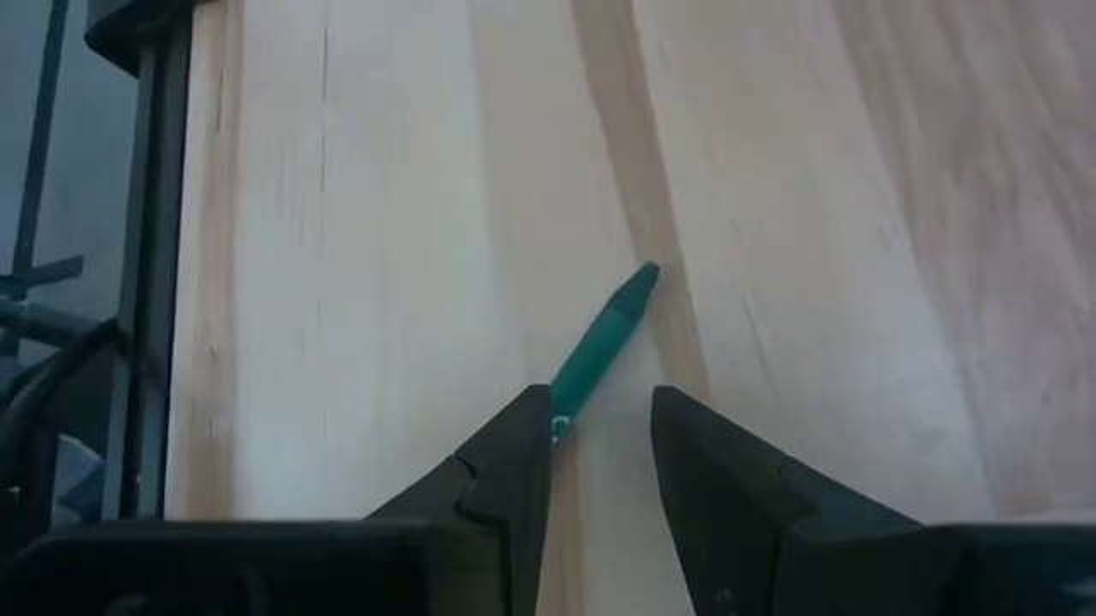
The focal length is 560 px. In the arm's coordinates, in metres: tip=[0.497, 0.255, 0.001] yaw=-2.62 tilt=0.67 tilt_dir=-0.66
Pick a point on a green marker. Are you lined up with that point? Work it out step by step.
Green marker: at (598, 349)
Going straight down, the gripper lands at: (610, 409)
Error right in the picture: about -0.001 m
Error up in the picture: about 0.012 m
Picture right, in the arm's axes = (cos(yaw), sin(yaw)) = (cos(-2.62), sin(-2.62)) = (-0.867, -0.498)
Picture up, in the arm's axes = (-sin(yaw), cos(yaw)) = (0.498, -0.867)
Move = error right * picture right + error up * picture up = -0.001 * (-0.867, -0.498) + 0.012 * (0.498, -0.867) = (0.007, -0.010) m
Goal = tip + move = (0.497, 0.255) + (0.007, -0.010) = (0.504, 0.245) m
Distance to move = sqrt(0.007^2 + (-0.010)^2) = 0.012 m
Lined up (within 0.02 m)? 0.012 < 0.02, so yes
